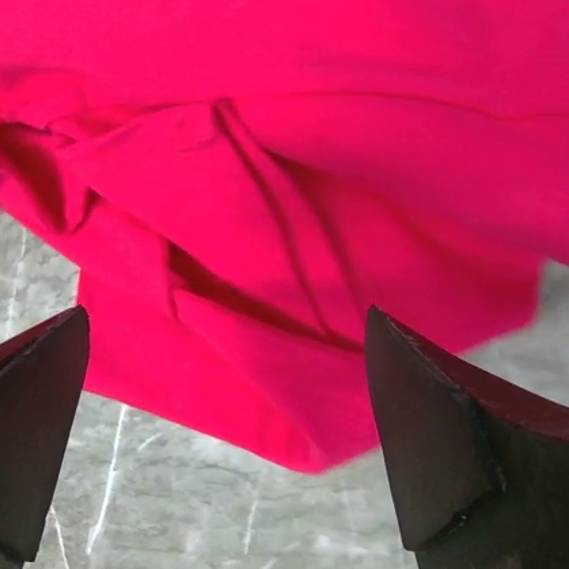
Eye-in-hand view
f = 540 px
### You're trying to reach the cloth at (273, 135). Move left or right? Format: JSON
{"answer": "right"}

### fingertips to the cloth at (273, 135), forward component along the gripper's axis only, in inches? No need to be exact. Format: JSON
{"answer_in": 2}

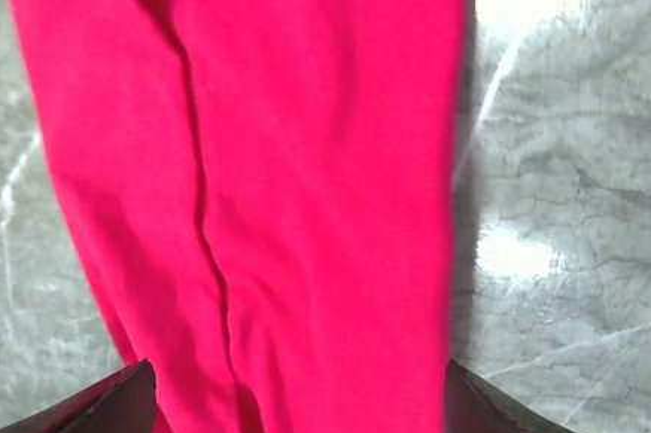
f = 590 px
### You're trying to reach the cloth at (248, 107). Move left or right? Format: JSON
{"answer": "left"}

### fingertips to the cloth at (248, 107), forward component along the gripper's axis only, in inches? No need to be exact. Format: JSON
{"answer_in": 5}

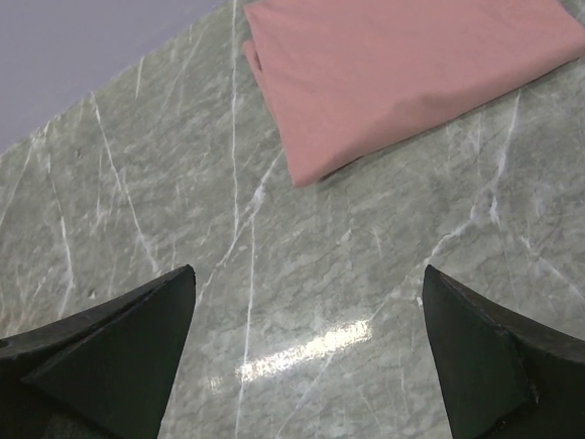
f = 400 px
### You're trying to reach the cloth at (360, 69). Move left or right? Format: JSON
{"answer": "right"}

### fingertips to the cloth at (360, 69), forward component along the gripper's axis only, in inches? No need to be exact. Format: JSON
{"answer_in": 10}

